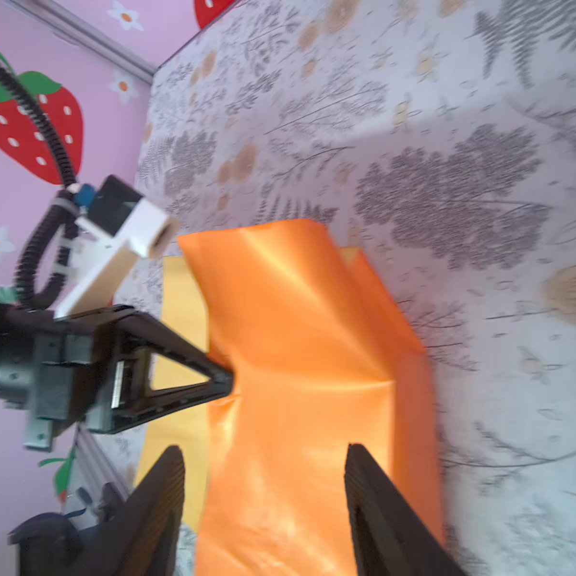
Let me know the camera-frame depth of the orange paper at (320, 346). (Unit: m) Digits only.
0.165
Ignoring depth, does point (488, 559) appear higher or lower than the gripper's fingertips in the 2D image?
lower
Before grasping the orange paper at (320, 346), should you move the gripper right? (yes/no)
yes
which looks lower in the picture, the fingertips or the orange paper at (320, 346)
the fingertips
